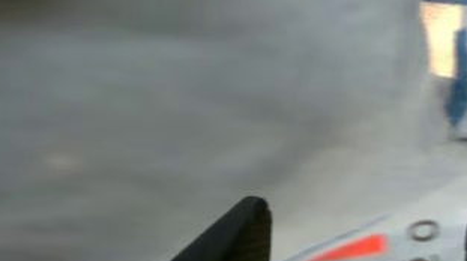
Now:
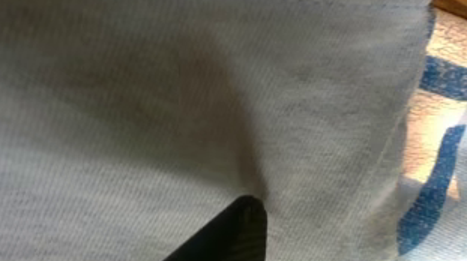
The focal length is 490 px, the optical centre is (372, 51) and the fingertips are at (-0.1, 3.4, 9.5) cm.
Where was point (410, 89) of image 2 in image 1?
[418, 5]
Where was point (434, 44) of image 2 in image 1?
out of view
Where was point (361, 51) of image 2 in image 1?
out of view
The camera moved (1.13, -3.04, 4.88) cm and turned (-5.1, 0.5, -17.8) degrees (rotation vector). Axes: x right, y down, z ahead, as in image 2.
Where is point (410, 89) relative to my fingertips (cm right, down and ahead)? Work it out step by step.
Match in image 1: (418, 5)
Lens distortion: small
Corrected for the turn = (418, 5) rotated by (5.1, -0.5, 17.8) degrees = (433, -23)
Parallax in y = -23 - 89 = -112 px
Pixels from centre = -23 - 51 = -74 px
Depth = (focal length * move down - pixels from centre * move ahead) / parallax = (490 * (-3.04) - (-74) * 4.88) / (-112) = (-1489.6 - (-361.12)) / (-112) = -1128.48 / (-112) = 10.1 cm
Right of the camera = (x - centre x) * depth / focal length = (410 - 372) * 10.1 / 490 = 0.8 cm
Down from the camera = (y - centre y) * depth / focal length = (89 - 51) * 10.1 / 490 = 0.8 cm
From the fingertips = (right, down, depth) - fingertips = (0.8, 0.8, 10.1) - (-0.1, 3.4, 9.5) = (0.9, -2.6, 0.6) cm
Between the fingers? no
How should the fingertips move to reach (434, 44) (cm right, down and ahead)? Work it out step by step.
Match in image 1: out of view, so can't triangulate
Depth ≈ 10.1 cm
Right of the camera = (x - centre x) * depth / focal length = (434 - 372) * 10.1 / 490 = 1.3 cm
Down from the camera = (y - centre y) * depth / focal length = (44 - 51) * 10.1 / 490 = -0.1 cm
From the fingertips = (right, down, depth) - fingertips = (1.3, -0.1, 10.1) - (-0.1, 3.4, 9.5) = (1.4, -3.5, 0.6) cm
Between the fingers? no
